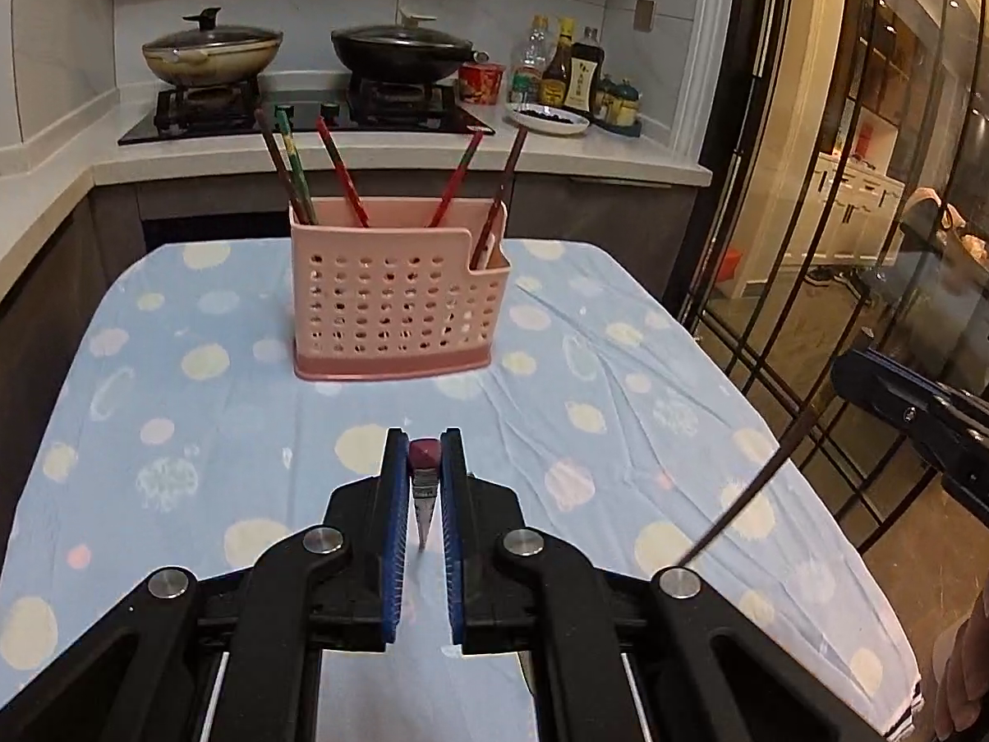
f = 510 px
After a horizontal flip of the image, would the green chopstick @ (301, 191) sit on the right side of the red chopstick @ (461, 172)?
yes
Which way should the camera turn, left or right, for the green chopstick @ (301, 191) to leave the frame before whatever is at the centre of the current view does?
right
